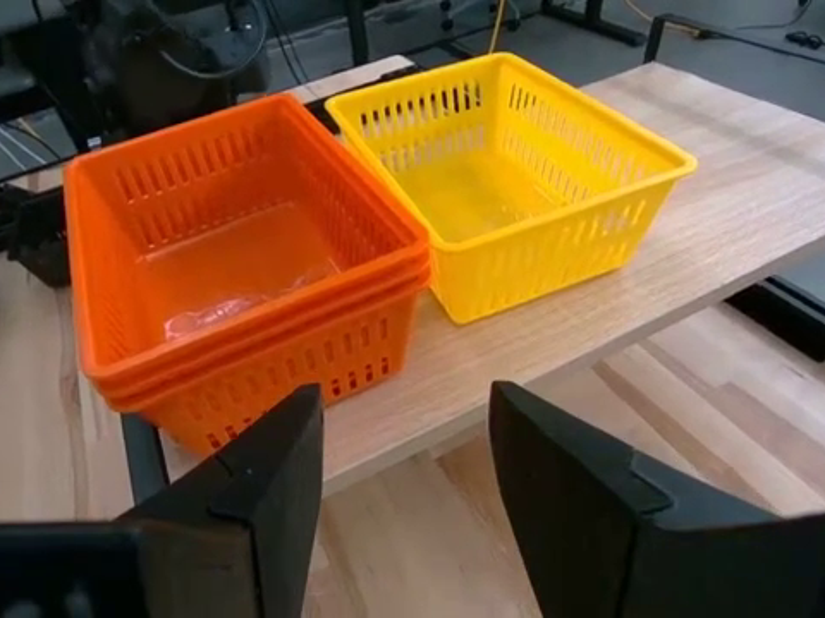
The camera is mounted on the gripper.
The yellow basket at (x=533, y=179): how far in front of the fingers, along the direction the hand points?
23.4 cm

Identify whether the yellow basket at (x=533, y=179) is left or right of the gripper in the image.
right

